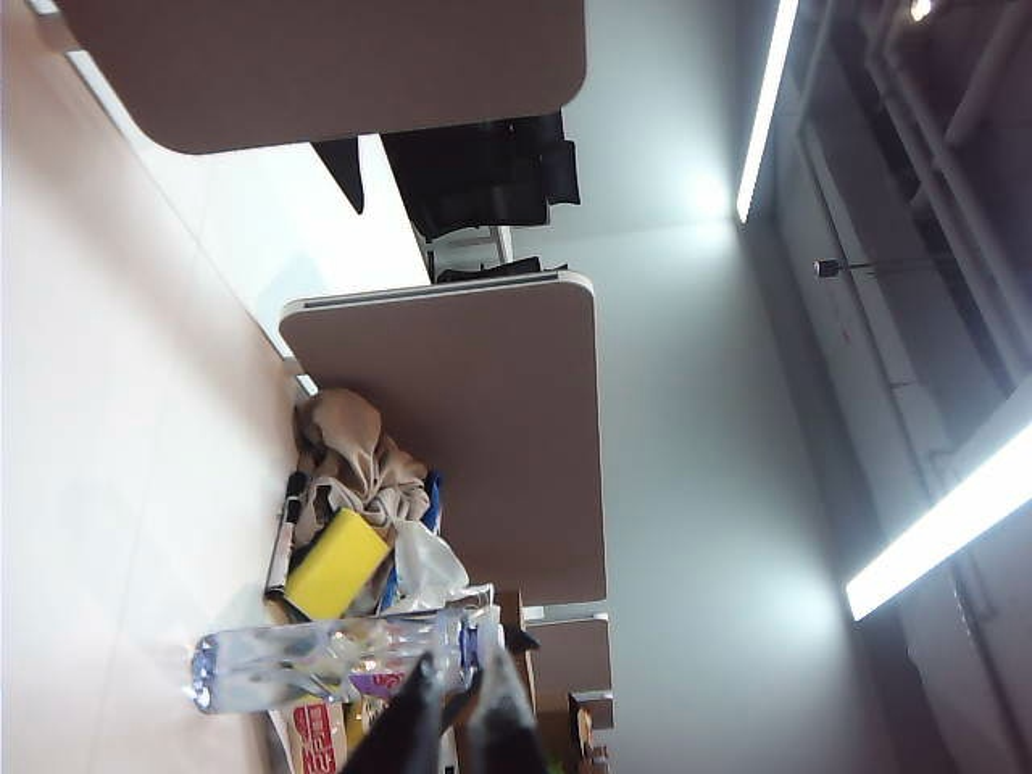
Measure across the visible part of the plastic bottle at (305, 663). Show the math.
Actual size ≈ 22.9 cm
Edges: (192, 675), (492, 645)
Size in pixels = √((492 - 192)² + (675 - 645)²) = 301 px
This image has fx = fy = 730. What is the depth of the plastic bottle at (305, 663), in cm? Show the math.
Depth = focal length × actual size / size in pixels = 730 × 22.9 / 301 = 55.5 cm
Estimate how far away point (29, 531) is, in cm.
40.5
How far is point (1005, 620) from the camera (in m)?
3.325
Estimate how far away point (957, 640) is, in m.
3.886
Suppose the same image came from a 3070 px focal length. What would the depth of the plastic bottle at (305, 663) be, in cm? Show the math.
Depth = focal length × actual size / size in pixels = 3070 × 22.9 / 301 = 233.6 cm
